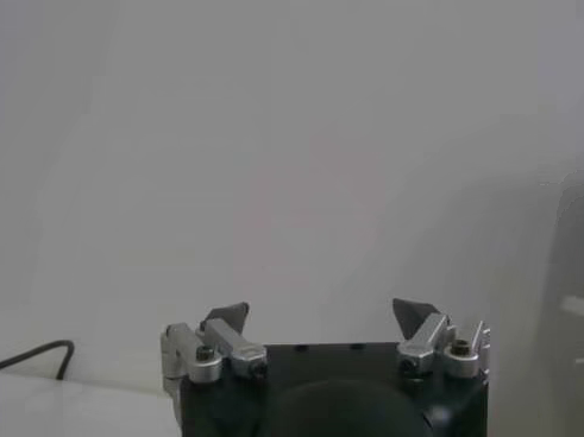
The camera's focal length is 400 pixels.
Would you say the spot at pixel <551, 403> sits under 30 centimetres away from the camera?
No

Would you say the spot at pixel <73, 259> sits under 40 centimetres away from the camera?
No

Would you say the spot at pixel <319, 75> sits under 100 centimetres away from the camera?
Yes

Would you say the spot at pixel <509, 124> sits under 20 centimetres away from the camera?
No

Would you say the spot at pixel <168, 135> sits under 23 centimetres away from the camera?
No

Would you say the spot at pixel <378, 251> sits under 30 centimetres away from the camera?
No

